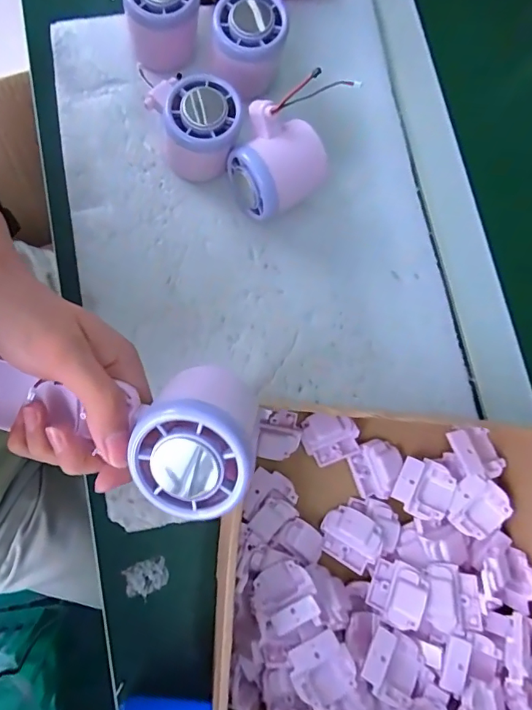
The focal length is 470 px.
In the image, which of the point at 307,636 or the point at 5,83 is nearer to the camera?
the point at 307,636

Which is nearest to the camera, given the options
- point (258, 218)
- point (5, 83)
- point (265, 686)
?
point (265, 686)

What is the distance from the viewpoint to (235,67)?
1.110ft

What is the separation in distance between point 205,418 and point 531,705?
26.8 cm

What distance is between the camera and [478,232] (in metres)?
0.424

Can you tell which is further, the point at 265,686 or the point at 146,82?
the point at 146,82

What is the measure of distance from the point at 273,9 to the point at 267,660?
0.434 meters

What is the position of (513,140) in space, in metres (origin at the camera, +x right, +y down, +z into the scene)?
(0.414, -0.381, 0.901)

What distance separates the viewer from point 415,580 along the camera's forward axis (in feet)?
1.087

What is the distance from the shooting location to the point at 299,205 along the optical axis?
0.363m

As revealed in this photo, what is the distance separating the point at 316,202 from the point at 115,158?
0.163 meters

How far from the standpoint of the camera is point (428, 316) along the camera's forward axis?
38.9 centimetres

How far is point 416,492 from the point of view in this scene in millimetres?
350

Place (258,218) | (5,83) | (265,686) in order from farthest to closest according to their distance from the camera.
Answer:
(5,83)
(258,218)
(265,686)

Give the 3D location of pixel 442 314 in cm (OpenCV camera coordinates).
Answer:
(12.7, -3.3, 39.1)

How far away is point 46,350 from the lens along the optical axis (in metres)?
0.201

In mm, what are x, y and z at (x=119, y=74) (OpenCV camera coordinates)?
(-122, -233, 357)

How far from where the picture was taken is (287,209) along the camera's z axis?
0.361 meters

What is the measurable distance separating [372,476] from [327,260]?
0.160m

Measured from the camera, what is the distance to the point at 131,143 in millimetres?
354

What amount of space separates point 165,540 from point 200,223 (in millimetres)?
233

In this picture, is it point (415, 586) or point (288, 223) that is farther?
point (288, 223)

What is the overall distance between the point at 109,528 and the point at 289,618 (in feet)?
0.424
